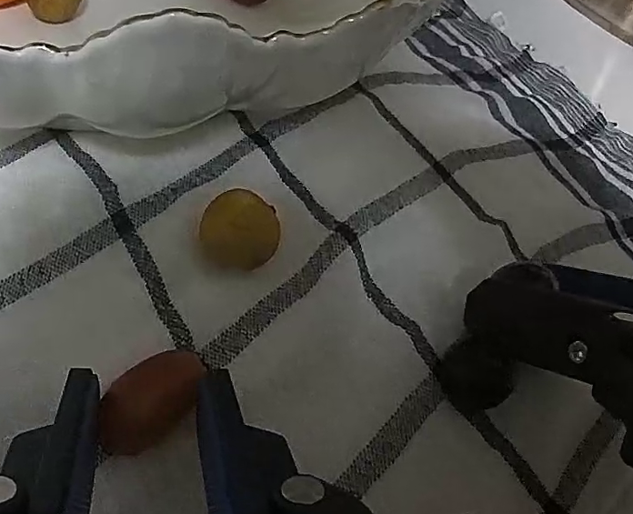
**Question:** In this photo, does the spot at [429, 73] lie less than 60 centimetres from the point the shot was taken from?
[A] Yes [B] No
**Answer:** [A]

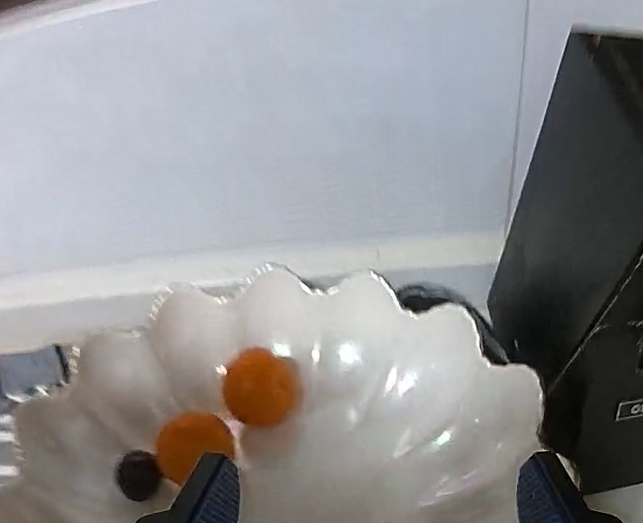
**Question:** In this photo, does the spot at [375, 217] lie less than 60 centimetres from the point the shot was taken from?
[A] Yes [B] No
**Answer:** [A]

